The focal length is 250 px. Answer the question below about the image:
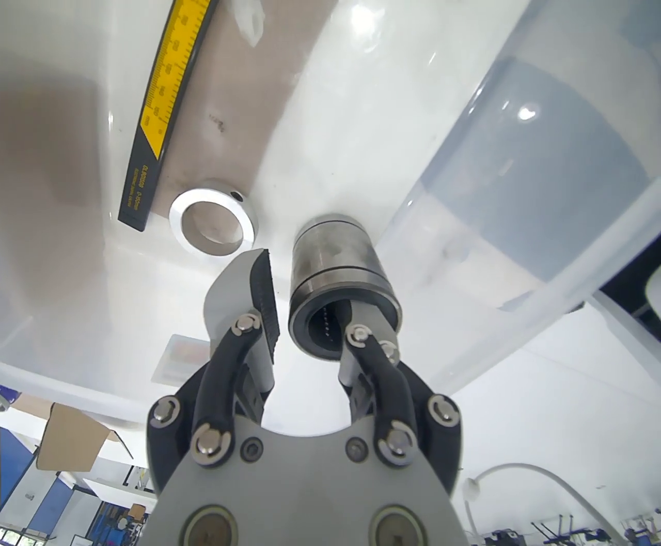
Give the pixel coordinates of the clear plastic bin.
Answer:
(496, 170)

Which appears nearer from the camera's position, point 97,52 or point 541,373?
point 97,52

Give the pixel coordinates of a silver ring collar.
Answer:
(214, 222)

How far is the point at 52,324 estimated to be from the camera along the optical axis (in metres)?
0.22

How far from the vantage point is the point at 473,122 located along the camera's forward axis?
0.12 metres

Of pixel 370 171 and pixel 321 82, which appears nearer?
pixel 321 82

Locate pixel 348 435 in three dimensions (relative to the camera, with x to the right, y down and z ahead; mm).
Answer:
(9, 41, 63)

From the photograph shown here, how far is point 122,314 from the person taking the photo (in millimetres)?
213

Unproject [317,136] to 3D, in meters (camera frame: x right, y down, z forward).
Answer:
(0.002, -0.073, 0.127)

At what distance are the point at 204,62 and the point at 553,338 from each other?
1.80m

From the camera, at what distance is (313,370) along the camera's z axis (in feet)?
0.87

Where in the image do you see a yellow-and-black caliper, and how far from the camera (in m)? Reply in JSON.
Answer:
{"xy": [159, 118], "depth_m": 0.115}

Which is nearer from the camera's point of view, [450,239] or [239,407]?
[239,407]

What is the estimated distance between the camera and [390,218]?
15.5 cm

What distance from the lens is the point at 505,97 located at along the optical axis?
0.11 metres

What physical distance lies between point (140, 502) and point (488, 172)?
2.67 metres

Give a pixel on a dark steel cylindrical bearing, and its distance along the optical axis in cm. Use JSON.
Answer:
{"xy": [337, 269], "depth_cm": 11.3}

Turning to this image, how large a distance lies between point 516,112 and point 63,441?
0.41 metres

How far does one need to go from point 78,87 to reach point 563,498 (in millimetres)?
4465

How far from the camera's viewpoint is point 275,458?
58mm

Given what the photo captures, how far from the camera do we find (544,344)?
4.156ft
